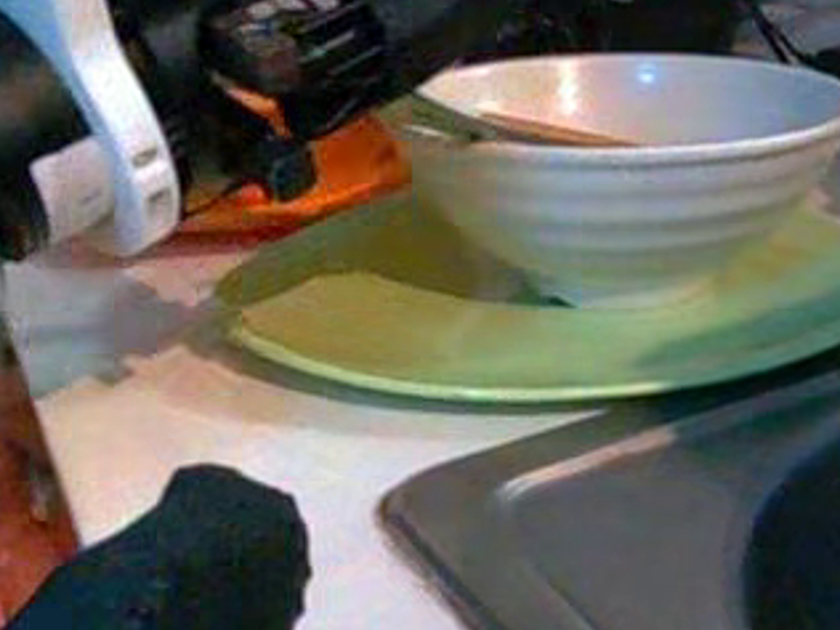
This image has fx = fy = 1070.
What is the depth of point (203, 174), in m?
0.261
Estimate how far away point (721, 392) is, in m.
0.307
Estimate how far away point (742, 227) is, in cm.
31.8
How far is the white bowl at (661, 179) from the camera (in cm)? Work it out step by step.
Actual size: about 12.1 cm
Edges: (416, 179), (820, 179)
Size in the image = 820 - 416 = 404 px
Depth = focal length * actual size / size in the image = 1070 * 12.1 / 404 = 32.0 cm
